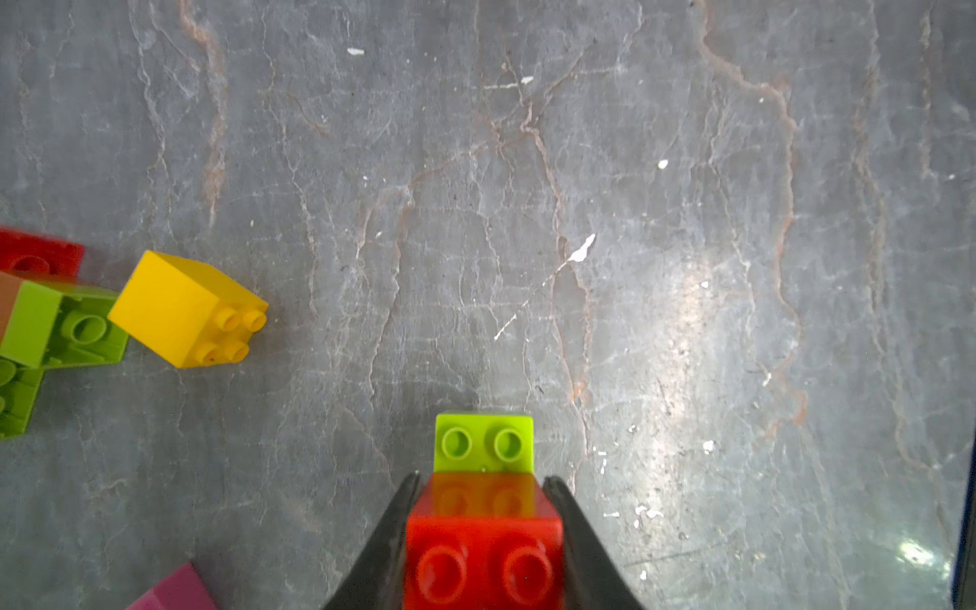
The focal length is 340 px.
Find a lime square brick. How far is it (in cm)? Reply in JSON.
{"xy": [479, 441], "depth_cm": 10.7}
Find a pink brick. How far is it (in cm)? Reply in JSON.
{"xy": [178, 585], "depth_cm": 15.8}
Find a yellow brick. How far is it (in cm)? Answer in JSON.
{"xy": [194, 316], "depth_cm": 14.2}
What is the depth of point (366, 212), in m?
0.173
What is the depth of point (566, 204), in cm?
16.8
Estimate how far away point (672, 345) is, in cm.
16.3
